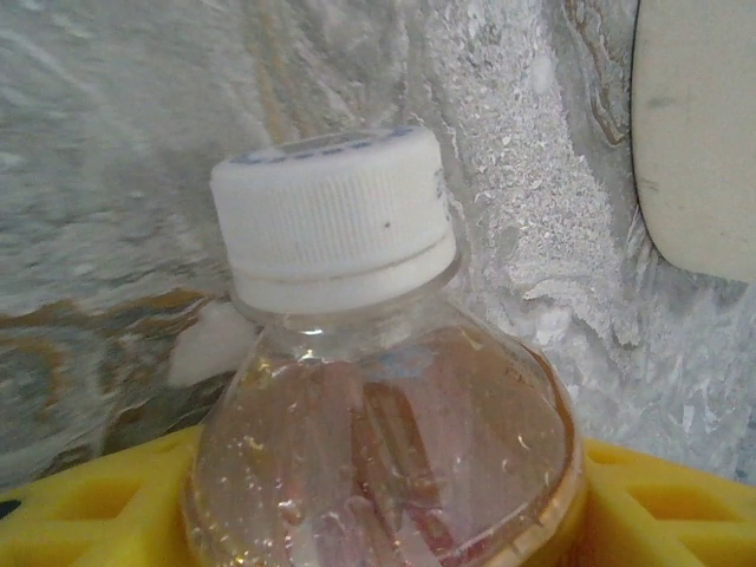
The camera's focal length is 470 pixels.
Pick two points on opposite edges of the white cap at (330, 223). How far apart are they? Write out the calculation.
True size ≈ 3.6 cm
Edge pixels: (226, 245), (447, 200)
Size in the image = √((447 − 226)² + (245 − 200)²) = 226 px
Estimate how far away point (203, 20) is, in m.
0.08
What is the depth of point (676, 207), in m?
0.20
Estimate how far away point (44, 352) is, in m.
0.08
